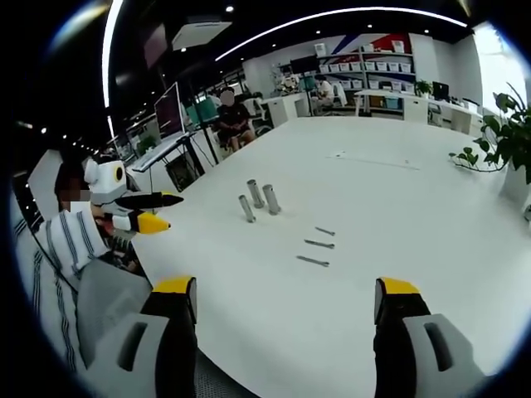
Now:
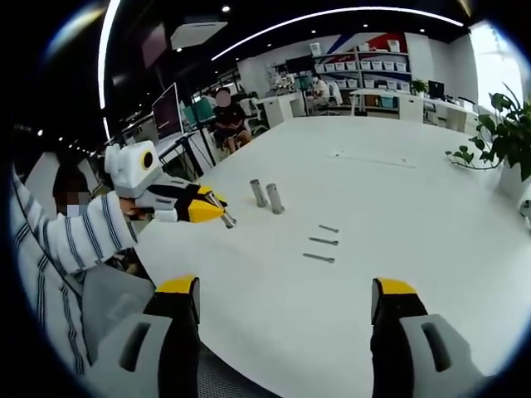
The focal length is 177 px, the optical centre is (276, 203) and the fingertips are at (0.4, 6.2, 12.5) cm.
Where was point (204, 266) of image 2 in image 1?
[201, 267]
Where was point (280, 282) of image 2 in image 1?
[274, 285]
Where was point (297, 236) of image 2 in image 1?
[293, 239]
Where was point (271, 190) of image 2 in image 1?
[268, 191]
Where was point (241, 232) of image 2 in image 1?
[237, 234]
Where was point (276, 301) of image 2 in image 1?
[269, 304]
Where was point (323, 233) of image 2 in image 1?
[319, 236]
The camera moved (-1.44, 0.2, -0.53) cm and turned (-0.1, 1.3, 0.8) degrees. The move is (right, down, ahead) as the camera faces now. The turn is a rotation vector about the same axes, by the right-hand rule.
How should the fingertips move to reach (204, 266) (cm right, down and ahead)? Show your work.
In image 1: (201, 267)
Lens distortion: too large to triangulate
Estimated depth ≈ 30.6 cm
Right of the camera ≈ -13.9 cm
Down from the camera ≈ 12.2 cm
From the fingertips = (right, down, depth) − fingertips = (-13.9, 12.2, 30.6) − (0.4, 6.2, 12.5) = (-14.3, 6.0, 18.1) cm
Between the fingers? no
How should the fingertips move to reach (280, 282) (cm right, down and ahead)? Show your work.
In image 1: (274, 285)
Lens distortion: small
Corrected for the turn = (274, 285) rotated by (0.1, -1.3, -0.8) degrees = (271, 285)
Parallax in x = 271 − 280 = -9 px, too small to triangulate
Estimated depth ≈ 25.0 cm
Right of the camera ≈ 0.7 cm
Down from the camera ≈ 12.0 cm
From the fingertips = (right, down, depth) − fingertips = (0.7, 12.0, 25.0) − (0.4, 6.2, 12.5) = (0.3, 5.8, 12.5) cm
Between the fingers? no
